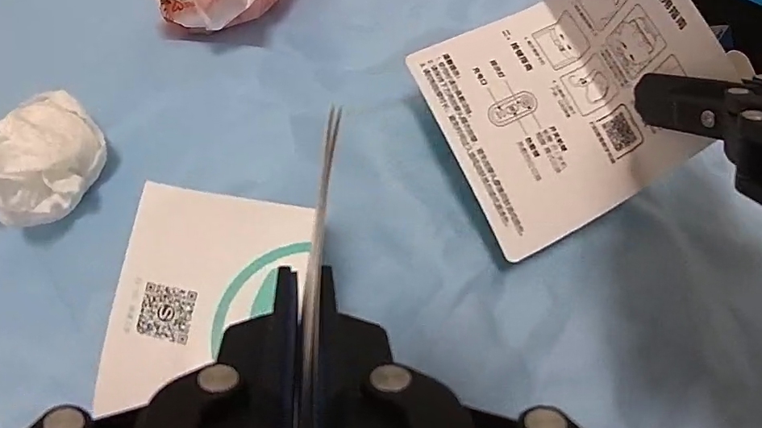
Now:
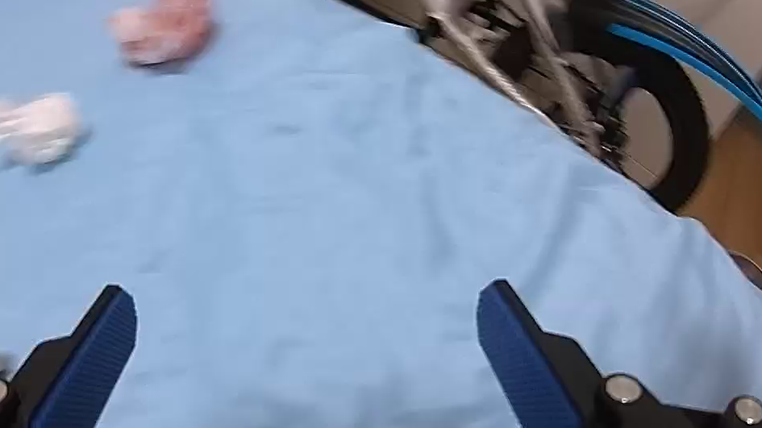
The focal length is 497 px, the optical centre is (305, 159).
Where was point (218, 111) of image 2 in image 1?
[341, 106]
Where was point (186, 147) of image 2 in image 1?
[302, 176]
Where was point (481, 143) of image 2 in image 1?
hidden
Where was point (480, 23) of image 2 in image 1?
out of view
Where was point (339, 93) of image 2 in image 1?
hidden
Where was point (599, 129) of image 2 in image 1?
hidden
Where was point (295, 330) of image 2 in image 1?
out of view
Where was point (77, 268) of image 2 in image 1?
out of view
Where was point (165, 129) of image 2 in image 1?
[255, 143]
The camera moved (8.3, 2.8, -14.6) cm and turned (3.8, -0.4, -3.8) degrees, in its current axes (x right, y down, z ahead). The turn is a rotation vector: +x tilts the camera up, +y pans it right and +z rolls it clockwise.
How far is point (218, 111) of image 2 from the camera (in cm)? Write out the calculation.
Same point in image 1: (341, 106)
Lens distortion: small
Corrected for the turn = (341, 106) rotated by (-3.8, 0.4, 3.8) degrees = (347, 142)
Disparity in x = 347 - 218 = 129 px
Pixels from centre = 347 - 305 = 42 px
Depth = (focal length * move right - pixels from centre * move ahead) / disparity = (497 * 8.3 - 42 * (-14.6)) / 129 = (4125.1 - (-613.2)) / 129 = 4738.3 / 129 = 36.7 cm
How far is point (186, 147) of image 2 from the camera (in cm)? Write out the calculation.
Same point in image 1: (302, 176)
Lens distortion: small
Corrected for the turn = (302, 176) rotated by (-3.8, 0.4, 3.8) degrees = (303, 209)
Disparity in x = 303 - 186 = 117 px
Pixels from centre = 303 - 305 = -2 px
Depth = (focal length * move right - pixels from centre * move ahead) / disparity = (497 * 8.3 - (-2) * (-14.6)) / 117 = (4125.1 - 29.2) / 117 = 4095.9 / 117 = 35.0 cm
